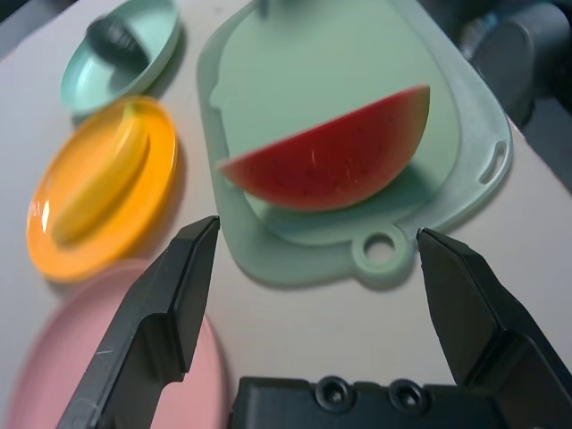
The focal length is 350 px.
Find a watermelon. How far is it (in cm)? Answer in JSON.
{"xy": [334, 164], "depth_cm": 21.6}
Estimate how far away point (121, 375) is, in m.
0.066
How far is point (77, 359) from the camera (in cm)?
29.1
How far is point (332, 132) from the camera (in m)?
0.202
